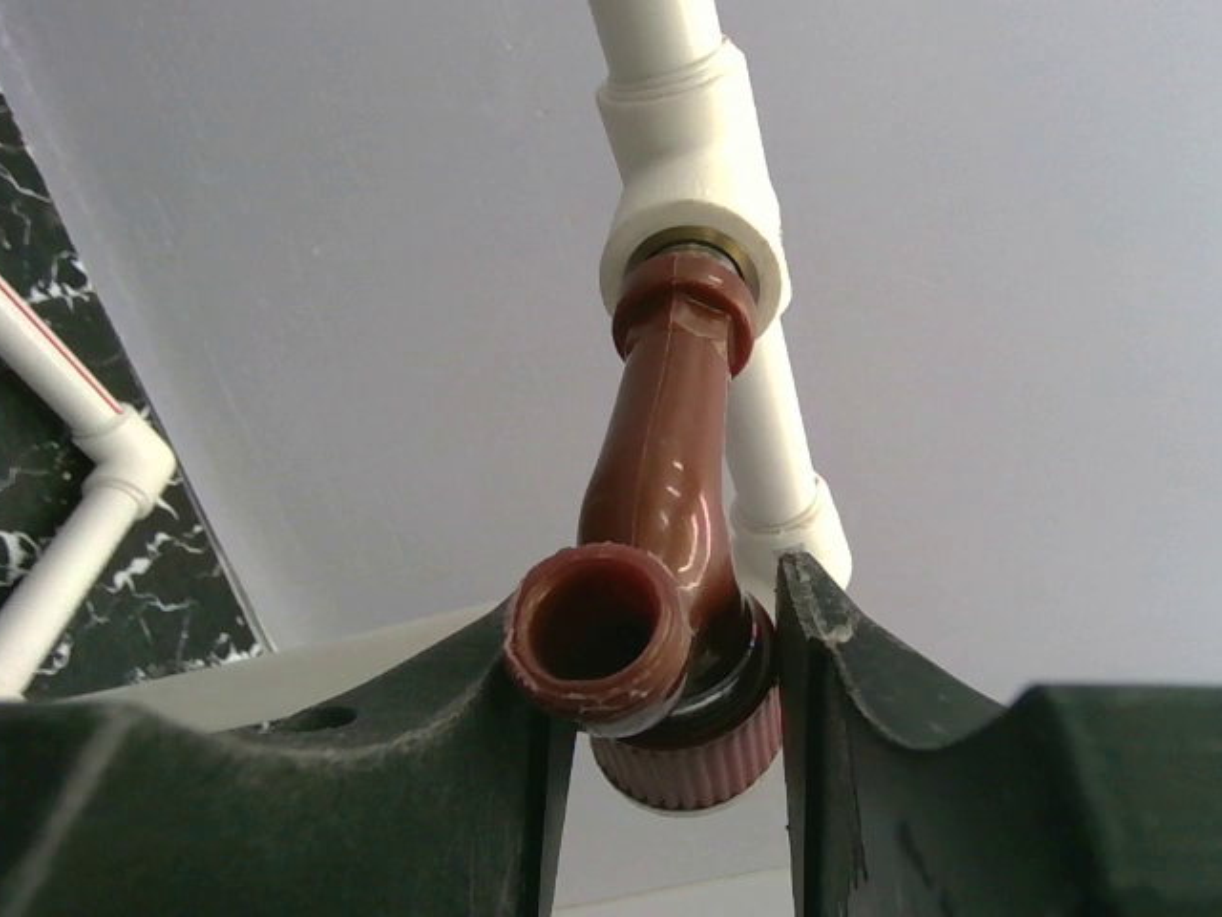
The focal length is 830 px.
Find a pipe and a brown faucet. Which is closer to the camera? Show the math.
Pipe: pixel (136, 463), depth ≈ 45.6 cm
Brown faucet: pixel (636, 635), depth ≈ 9.8 cm
Compare the depths: 9.8 < 45.6
Answer: brown faucet
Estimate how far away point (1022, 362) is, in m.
0.55
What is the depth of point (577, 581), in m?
0.10
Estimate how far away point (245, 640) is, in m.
0.55
